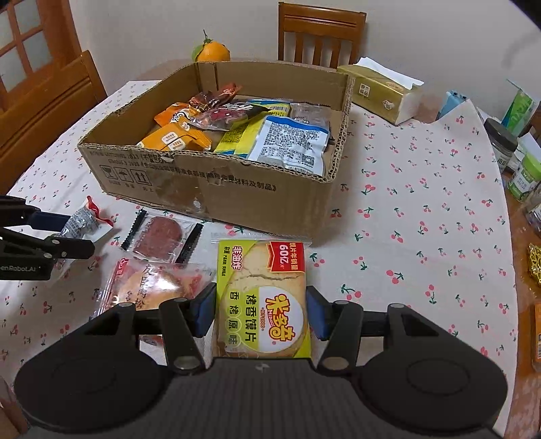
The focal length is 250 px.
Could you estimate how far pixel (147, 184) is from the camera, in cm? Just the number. 21.2
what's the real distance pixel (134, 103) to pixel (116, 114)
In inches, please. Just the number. 1.3
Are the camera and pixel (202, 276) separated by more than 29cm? No
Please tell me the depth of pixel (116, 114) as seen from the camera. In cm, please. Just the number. 23.3
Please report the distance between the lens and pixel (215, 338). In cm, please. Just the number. 12.0
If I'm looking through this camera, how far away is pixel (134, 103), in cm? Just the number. 25.3
